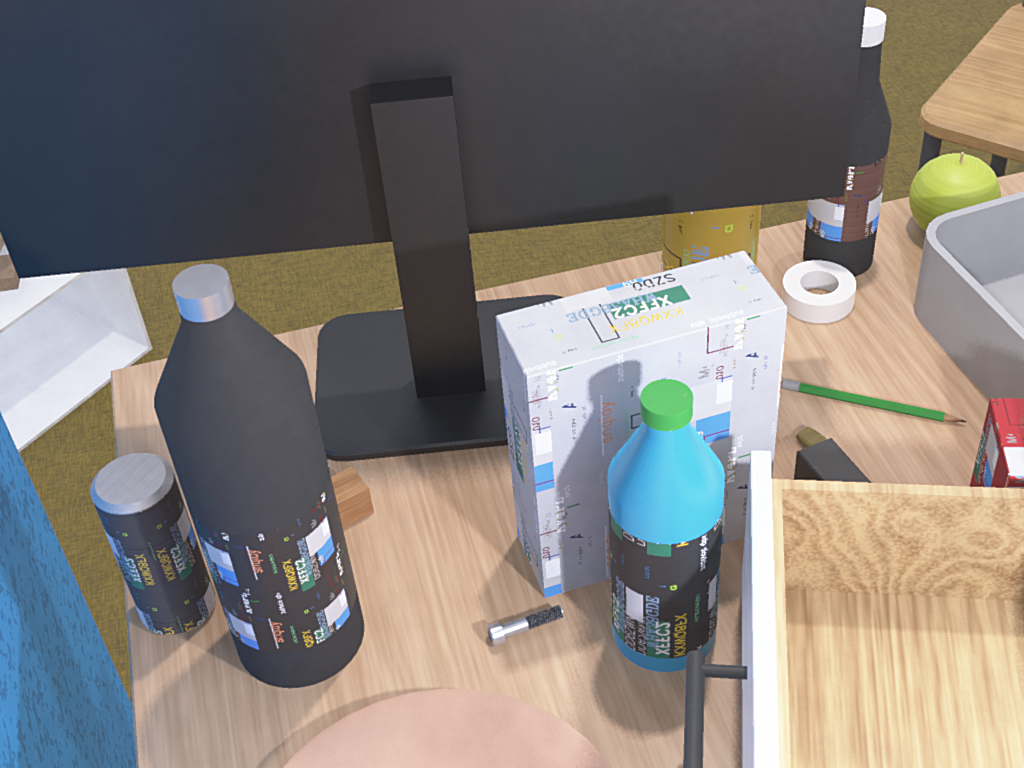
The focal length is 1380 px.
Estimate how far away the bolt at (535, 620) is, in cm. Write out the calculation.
Actual size ≈ 5.4 cm
Endpoints: (488, 636), (562, 612)
Size in pixels = √((562 − 488)² + (636 − 612)²) = 78 px
Depth = focal length × actual size ÷ size in pixels = 1380 × 5.4 ÷ 78 = 95.5 cm
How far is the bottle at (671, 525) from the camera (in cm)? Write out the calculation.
Actual size ≈ 6.7 cm
Endpoints: (609, 525), (721, 525)
Size in pixels = 721 − 609 = 112 px
Depth = focal length × actual size ÷ size in pixels = 1380 × 6.7 ÷ 112 = 82.6 cm
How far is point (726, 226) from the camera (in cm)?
110.1
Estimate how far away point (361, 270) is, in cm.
262.7
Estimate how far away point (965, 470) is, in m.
1.016
